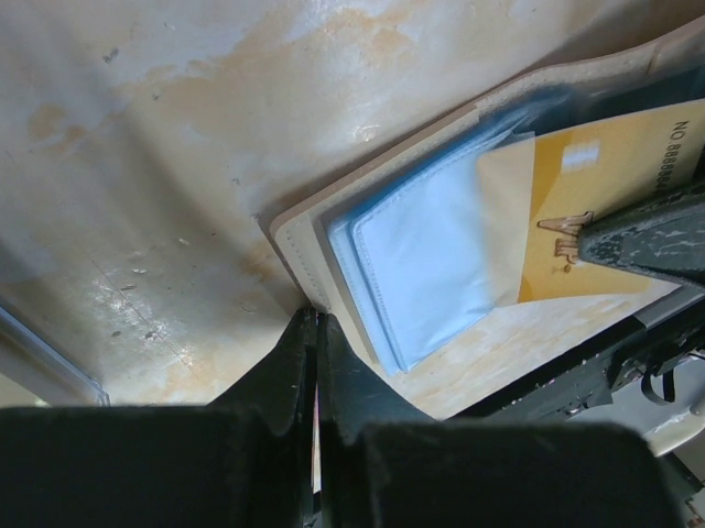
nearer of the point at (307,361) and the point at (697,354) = point at (307,361)
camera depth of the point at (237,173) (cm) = 10.1
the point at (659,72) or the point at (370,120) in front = point at (370,120)
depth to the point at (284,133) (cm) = 9.9
